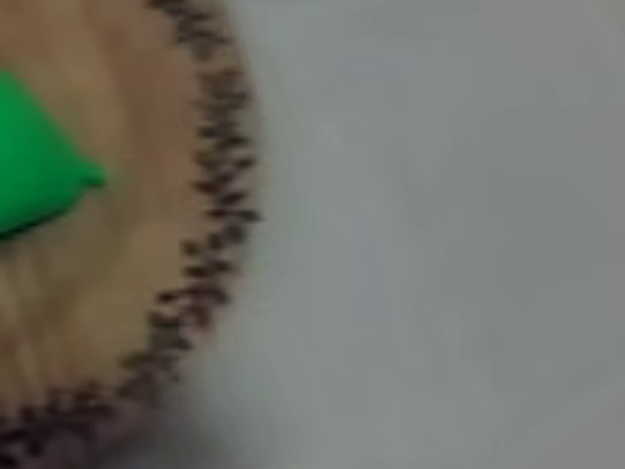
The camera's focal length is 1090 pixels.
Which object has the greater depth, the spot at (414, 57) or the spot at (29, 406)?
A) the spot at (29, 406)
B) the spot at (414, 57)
B) the spot at (414, 57)
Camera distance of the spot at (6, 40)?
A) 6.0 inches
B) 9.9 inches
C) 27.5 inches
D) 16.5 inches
D) 16.5 inches
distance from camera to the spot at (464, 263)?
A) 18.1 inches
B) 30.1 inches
A) 18.1 inches
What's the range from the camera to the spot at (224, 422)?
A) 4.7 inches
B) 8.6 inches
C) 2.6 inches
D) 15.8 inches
D) 15.8 inches
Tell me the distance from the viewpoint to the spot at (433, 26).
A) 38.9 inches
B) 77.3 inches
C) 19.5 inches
C) 19.5 inches
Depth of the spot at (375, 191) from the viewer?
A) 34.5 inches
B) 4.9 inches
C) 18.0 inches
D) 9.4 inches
C) 18.0 inches
